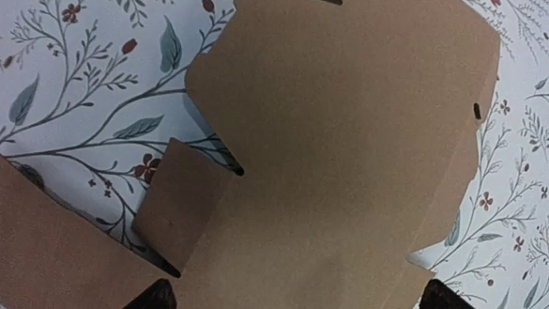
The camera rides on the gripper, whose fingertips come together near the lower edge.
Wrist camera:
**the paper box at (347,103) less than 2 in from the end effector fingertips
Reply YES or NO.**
NO

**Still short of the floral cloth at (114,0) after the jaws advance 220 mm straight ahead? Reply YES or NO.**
NO

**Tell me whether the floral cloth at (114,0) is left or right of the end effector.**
Left

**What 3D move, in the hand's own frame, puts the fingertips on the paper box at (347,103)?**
0.9 in to the right, then 1.4 in up, then 3.4 in forward

